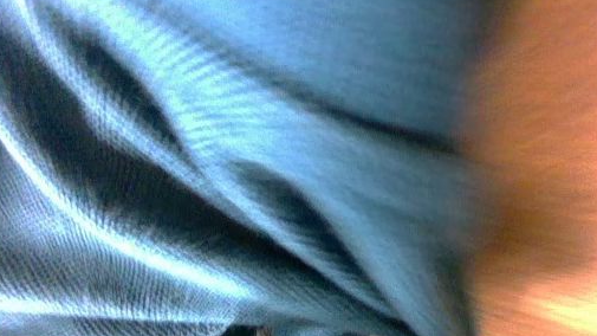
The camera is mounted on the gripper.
the point at (145, 191) z-depth	0.115 m
the point at (13, 92) to the point at (127, 183) dist	0.044 m
the point at (235, 232) z-depth	0.108 m
depth at the point at (381, 304)	0.091 m
the point at (13, 92) depth (from camera)	0.120 m
depth order the point at (127, 183) vs the point at (332, 123) - farther	the point at (127, 183)
straight-line distance the point at (265, 167) to the point at (381, 304)	0.044 m
lens-to-point at (265, 167) distance	0.096 m
